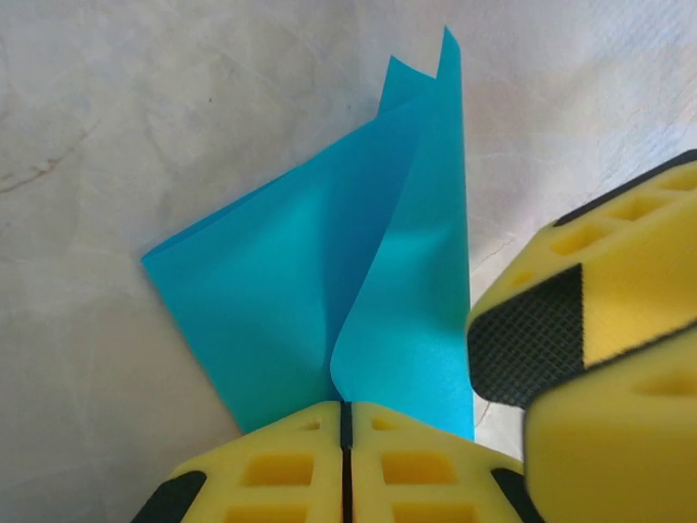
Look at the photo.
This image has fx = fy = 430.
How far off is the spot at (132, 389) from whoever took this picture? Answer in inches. The camera is 2.6 inches from the spot at (132, 389).
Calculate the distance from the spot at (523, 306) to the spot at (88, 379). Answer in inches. Approximately 2.7 inches.
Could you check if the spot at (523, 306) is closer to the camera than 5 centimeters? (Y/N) N
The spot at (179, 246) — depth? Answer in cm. It's about 6.7 centimeters away.
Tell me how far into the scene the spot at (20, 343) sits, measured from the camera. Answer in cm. Depth: 5.6 centimeters.
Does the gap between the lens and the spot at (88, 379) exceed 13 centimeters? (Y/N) N
